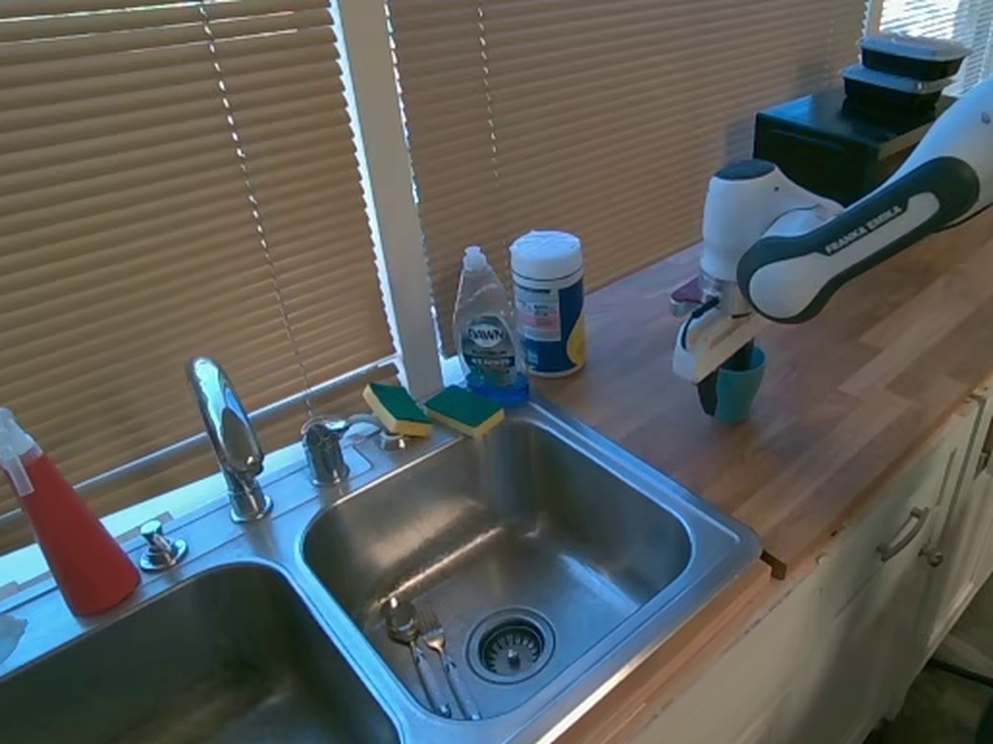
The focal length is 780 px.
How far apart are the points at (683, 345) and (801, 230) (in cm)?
20.5
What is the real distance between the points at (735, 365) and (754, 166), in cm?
31.6
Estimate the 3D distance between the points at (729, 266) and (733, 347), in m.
0.132
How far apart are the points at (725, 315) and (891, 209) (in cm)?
27.8
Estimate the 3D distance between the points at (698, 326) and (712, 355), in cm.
5.3
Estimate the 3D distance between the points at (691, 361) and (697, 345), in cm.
2.4
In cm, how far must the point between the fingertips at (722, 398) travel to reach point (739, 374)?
4.2
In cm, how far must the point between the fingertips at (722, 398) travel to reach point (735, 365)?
5.0
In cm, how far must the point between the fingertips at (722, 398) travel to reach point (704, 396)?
6.1
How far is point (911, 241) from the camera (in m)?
0.736
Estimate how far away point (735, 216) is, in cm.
88.0
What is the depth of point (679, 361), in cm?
96.0
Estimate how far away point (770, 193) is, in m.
0.869
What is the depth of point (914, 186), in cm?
71.3
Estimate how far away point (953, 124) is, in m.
0.717
